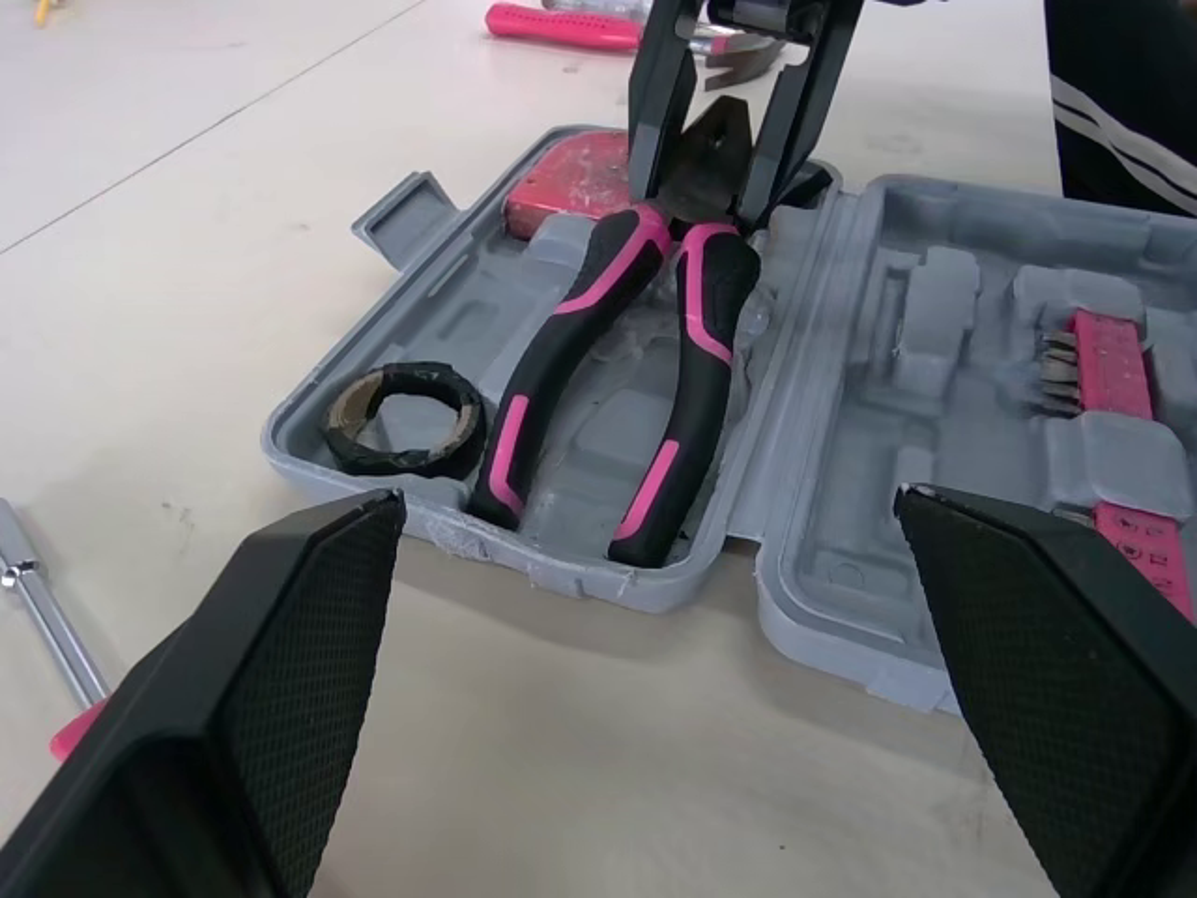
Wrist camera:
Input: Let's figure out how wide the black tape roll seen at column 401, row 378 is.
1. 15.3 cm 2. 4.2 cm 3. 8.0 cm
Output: 2.
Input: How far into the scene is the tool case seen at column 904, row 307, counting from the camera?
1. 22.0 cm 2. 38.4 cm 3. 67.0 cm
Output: 1.
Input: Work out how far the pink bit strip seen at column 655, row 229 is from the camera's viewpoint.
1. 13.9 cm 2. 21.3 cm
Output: 2.
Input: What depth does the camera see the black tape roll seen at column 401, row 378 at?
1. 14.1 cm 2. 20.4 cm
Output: 2.
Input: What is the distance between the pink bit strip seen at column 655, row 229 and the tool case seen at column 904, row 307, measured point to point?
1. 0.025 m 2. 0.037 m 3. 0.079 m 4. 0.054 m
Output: 3.
